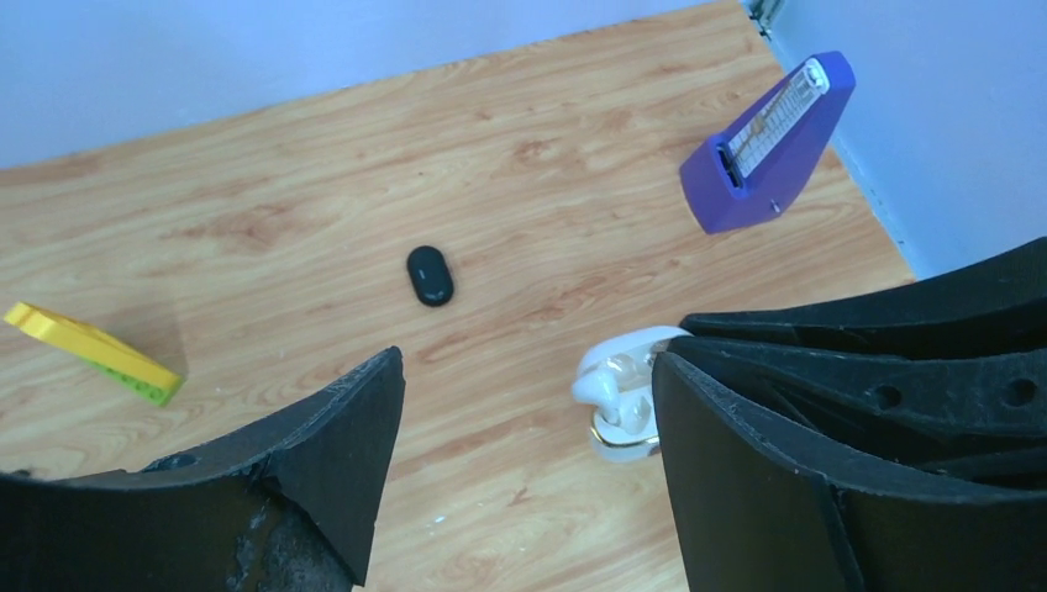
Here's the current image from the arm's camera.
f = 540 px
Give the true size of the purple metronome at (747, 172) along its longest axis. Give it in m. -> 0.20 m
How far into the scene is the purple metronome at (747, 172), counting from the camera in m? -> 0.54 m
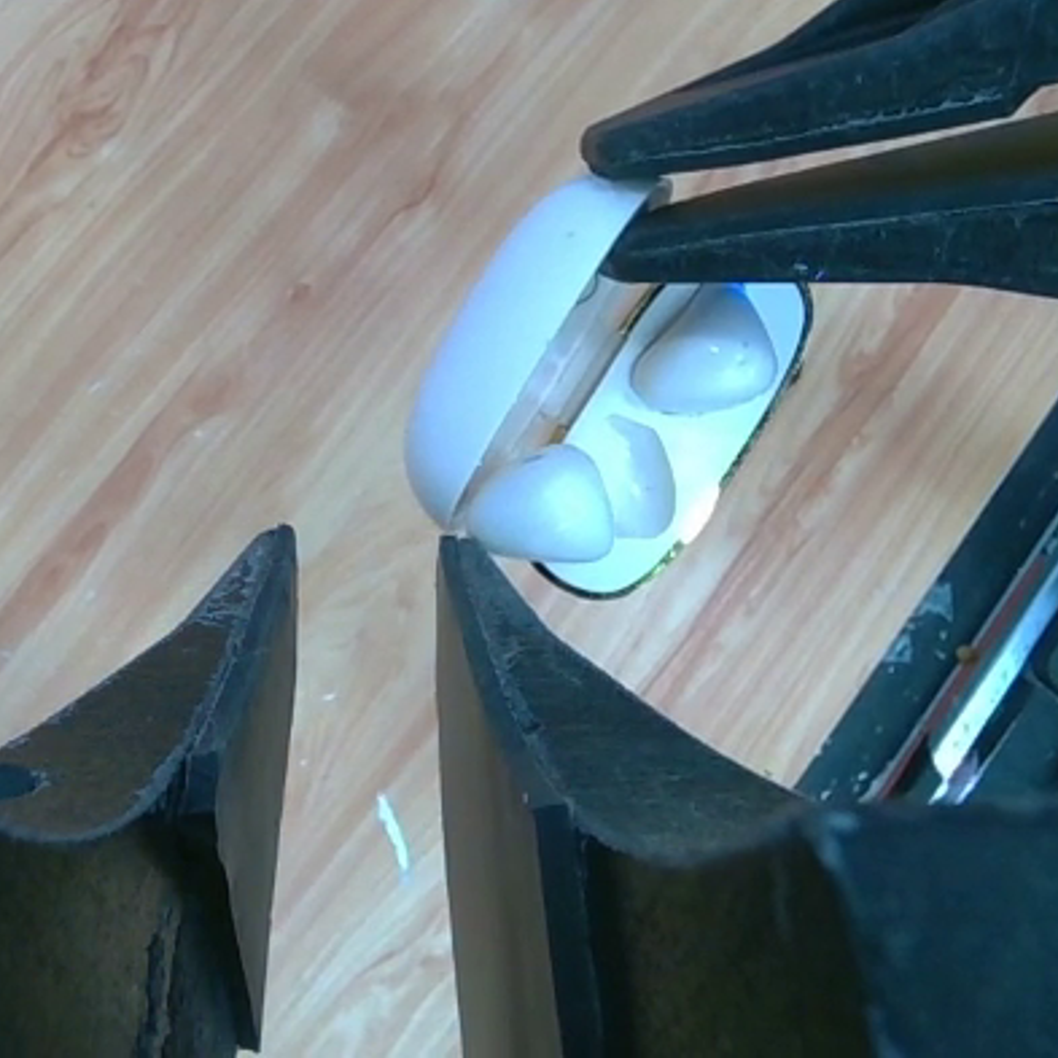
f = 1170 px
How far into the scene is the white charging case at (526, 386), counting from the camera in m? -> 0.14 m
